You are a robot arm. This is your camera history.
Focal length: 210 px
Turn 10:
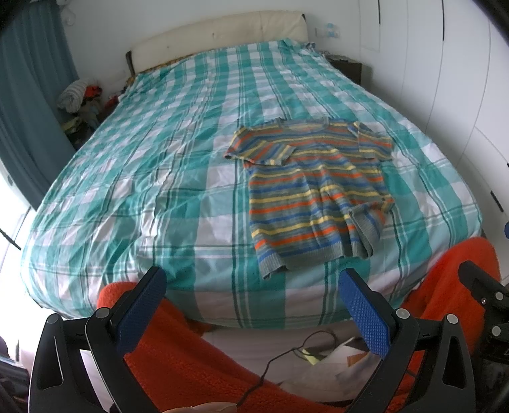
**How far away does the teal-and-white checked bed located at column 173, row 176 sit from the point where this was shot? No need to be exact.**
52 centimetres.

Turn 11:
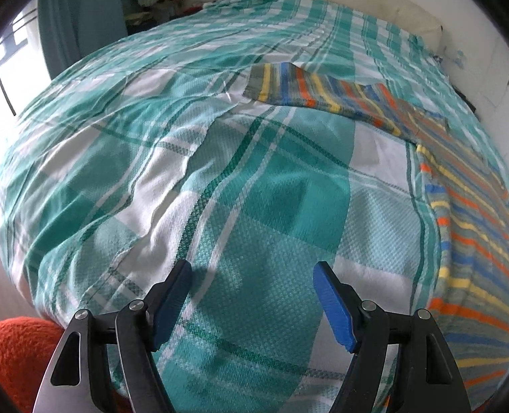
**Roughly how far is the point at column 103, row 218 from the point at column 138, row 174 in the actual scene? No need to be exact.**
5 centimetres.

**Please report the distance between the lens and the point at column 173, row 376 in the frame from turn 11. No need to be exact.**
8 centimetres.

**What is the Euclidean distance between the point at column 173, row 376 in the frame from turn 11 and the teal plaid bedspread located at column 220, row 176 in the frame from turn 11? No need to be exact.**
14 centimetres.

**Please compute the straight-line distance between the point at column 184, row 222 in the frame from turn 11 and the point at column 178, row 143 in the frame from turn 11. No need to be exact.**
8 centimetres.

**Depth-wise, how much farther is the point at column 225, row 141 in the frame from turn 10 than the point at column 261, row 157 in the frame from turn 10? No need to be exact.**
9 centimetres.

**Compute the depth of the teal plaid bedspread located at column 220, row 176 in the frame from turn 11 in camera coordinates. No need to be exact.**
15 centimetres.

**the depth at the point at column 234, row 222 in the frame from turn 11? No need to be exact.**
13 centimetres.

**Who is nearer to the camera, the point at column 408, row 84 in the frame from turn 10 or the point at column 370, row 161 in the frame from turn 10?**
The point at column 370, row 161 in the frame from turn 10.

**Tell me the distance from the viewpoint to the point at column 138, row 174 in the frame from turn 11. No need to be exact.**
15 centimetres.

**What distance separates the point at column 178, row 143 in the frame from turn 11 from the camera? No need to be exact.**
17 centimetres.

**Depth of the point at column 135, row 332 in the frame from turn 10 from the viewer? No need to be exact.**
7 centimetres.

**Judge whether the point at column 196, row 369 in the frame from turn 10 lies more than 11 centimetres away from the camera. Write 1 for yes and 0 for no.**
1

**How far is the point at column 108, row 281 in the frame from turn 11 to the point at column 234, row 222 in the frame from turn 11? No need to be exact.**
10 centimetres.

